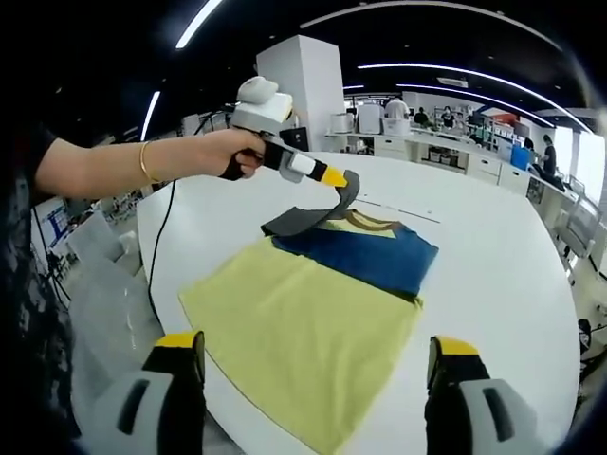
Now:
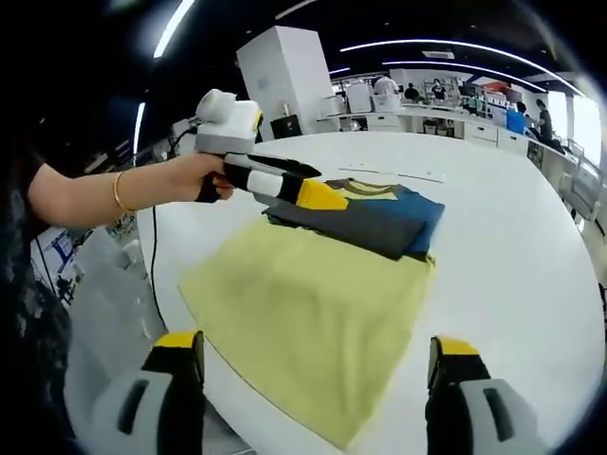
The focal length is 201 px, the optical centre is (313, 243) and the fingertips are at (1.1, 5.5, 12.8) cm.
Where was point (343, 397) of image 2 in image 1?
[330, 413]
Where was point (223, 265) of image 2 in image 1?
[225, 282]
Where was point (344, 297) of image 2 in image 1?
[338, 324]
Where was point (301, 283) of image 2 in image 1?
[299, 309]
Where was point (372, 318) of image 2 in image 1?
[362, 346]
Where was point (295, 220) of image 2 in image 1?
[297, 248]
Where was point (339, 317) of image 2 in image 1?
[332, 342]
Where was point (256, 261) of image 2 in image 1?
[258, 282]
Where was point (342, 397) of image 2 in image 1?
[330, 414]
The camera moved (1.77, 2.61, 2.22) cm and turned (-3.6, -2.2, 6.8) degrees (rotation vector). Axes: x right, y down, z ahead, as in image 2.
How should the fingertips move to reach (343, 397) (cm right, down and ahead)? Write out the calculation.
In image 1: (330, 413)
Lens distortion: too large to triangulate
Depth by eye ≈ 13.8 cm
Right of the camera ≈ 2.6 cm
Down from the camera ≈ 13.7 cm
From the fingertips = (right, down, depth) - fingertips = (2.6, 13.7, 13.8) - (1.1, 5.5, 12.8) = (1.5, 8.2, 1.0) cm
Is that point where the fingertips would close? no
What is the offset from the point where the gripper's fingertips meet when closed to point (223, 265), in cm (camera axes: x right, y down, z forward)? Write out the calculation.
In image 1: (225, 282)
Lens distortion: small
Without the rotation = (225, 282) rotated by (3.6, 2.2, -6.8) degrees = (239, 278)
Disparity in x = 239 - 223 = 16 px
Pixels from centre = 239 - 313 = -74 px
Depth = (focal length * move right - pixels from centre * move ahead) / disparity = (201 * 1.77 - (-74) * 2.22) / 16 = (355.77 - (-164.28)) / 16 = 520.05 / 16 = 32.5 cm
Right of the camera ≈ -15.8 cm
Down from the camera ≈ 4.0 cm
From the fingertips = (right, down, depth) - fingertips = (-15.8, 4.0, 32.5) - (1.1, 5.5, 12.8) = (-16.9, -1.5, 19.7) cm
Is that point where the fingertips would close? no
